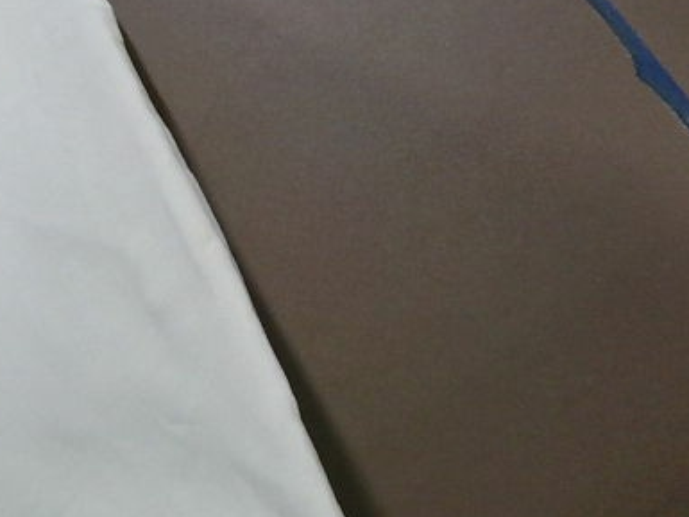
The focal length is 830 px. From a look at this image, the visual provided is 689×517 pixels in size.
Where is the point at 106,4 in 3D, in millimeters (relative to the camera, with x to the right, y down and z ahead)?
(-106, -113, 363)

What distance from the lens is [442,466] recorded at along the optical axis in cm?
31.6

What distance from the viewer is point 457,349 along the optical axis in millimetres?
320

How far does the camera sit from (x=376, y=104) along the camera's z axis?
1.102ft

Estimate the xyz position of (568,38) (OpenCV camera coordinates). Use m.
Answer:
(0.088, -0.086, 0.325)

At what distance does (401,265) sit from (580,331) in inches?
2.81

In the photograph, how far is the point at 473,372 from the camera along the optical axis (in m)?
0.318

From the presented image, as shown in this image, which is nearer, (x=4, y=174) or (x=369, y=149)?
(x=369, y=149)

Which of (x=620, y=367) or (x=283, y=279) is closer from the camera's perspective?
(x=620, y=367)

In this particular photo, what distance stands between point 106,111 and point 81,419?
132 millimetres

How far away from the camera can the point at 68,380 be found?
13.59 inches

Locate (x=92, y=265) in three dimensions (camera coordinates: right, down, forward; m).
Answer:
(-0.107, 0.003, 0.348)

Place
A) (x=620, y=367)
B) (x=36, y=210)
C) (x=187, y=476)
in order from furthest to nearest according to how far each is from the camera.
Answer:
(x=36, y=210) → (x=187, y=476) → (x=620, y=367)

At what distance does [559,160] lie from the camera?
32.1cm

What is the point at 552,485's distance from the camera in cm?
30.9

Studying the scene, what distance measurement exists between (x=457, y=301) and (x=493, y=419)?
0.151ft

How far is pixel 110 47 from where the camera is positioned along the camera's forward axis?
35.9 cm

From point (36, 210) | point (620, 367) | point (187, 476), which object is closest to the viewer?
point (620, 367)

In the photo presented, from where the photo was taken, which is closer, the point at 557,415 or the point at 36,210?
the point at 557,415

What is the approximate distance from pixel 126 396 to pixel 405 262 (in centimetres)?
12.7

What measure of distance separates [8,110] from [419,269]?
19.7 centimetres

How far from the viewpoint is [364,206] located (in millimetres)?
332
